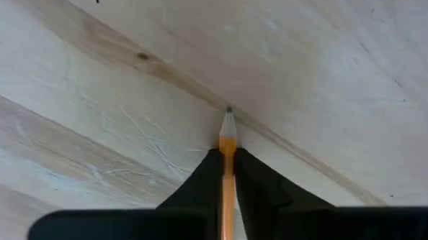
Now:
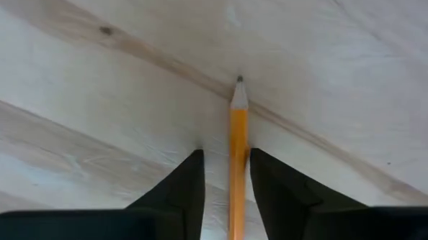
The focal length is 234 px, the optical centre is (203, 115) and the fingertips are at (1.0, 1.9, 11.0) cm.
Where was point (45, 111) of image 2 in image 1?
[73, 125]
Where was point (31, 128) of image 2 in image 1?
[59, 138]
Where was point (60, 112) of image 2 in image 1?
[88, 126]
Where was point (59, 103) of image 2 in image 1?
[88, 118]
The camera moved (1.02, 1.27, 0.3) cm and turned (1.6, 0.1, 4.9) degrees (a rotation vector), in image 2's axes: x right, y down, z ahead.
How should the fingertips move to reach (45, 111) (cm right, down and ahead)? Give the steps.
Same point in image 1: (73, 125)
Lens distortion: small
Corrected for the turn = (73, 125) rotated by (-1.6, -0.1, -4.9) degrees = (74, 143)
Shift in y = 143 - 111 = 32 px
Pixels from centre = 143 - 115 = 28 px
Depth = (focal length * move down - pixels from centre * move ahead) / shift = (234 * 1.27 - 28 * 0.3) / 32 = (297.18 - 8.4) / 32 = 288.78 / 32 = 9.0 cm
Right of the camera = (x - centre x) * depth / focal length = (45 - 203) * 9.0 / 234 = -6.1 cm
Down from the camera = (y - centre y) * depth / focal length = (111 - 115) * 9.0 / 234 = -0.2 cm
From the fingertips = (right, down, depth) - fingertips = (-6.1, -0.2, 9.0) - (1.0, 1.9, 11.0) = (-7.1, -2.1, -2.0) cm
Between the fingers? no
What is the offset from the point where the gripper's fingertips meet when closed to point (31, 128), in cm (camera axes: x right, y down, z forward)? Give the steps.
Same point in image 1: (59, 138)
Lens distortion: small
Corrected for the turn = (59, 138) rotated by (-1.6, -0.1, -4.9) degrees = (61, 157)
Shift in x = 61 - 31 = 30 px
Pixels from centre = 61 - 203 = -142 px
Depth = (focal length * move right - pixels from centre * move ahead) / shift = (234 * 1.02 - (-142) * 0.3) / 30 = (238.68 - (-42.6)) / 30 = 281.28 / 30 = 9.4 cm
Right of the camera = (x - centre x) * depth / focal length = (31 - 203) * 9.4 / 234 = -6.9 cm
Down from the camera = (y - centre y) * depth / focal length = (128 - 115) * 9.4 / 234 = 0.5 cm
From the fingertips = (right, down, depth) - fingertips = (-6.9, 0.5, 9.4) - (1.0, 1.9, 11.0) = (-7.9, -1.4, -1.6) cm
Between the fingers? no
